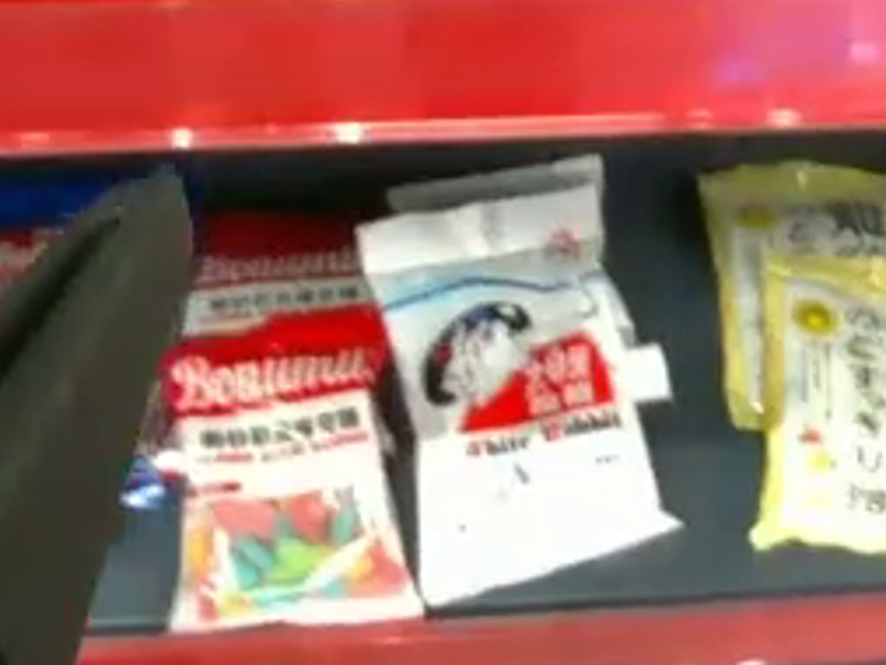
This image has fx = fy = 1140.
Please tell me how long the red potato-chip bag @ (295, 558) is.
0.169 metres

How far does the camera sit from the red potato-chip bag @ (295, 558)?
0.600 metres

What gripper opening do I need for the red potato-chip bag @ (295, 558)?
0.112 metres

